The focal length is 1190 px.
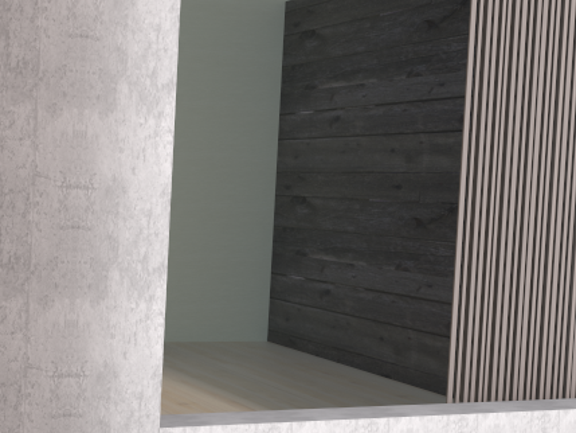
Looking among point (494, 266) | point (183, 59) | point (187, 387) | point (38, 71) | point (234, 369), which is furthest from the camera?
point (183, 59)

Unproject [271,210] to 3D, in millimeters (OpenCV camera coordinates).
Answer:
(-100, -37, 7573)

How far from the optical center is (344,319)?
6690 mm

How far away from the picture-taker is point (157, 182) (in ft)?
10.8

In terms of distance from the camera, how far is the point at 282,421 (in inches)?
138

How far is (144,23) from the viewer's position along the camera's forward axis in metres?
3.25

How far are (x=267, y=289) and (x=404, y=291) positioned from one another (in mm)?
1638

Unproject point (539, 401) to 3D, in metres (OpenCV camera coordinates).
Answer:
(0.87, 0.64, 4.09)

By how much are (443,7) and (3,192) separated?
3331 mm

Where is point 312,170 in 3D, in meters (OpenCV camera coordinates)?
(0.15, -0.28, 7.13)

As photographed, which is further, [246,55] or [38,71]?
[246,55]

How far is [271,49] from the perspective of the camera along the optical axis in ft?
24.7

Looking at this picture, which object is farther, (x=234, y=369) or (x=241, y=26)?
(x=241, y=26)

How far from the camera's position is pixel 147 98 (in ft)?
10.7

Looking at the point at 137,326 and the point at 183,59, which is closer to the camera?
the point at 137,326

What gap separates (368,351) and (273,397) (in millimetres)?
1089

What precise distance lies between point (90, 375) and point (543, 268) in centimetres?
171

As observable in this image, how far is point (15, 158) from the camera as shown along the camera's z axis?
3111 mm

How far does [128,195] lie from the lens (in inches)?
128

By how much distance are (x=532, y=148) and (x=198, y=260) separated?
360 centimetres

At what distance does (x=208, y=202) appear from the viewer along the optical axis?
24.2 ft

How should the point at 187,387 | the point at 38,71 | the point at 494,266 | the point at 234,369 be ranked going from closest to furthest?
the point at 38,71 < the point at 494,266 < the point at 187,387 < the point at 234,369

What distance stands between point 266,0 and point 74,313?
462cm
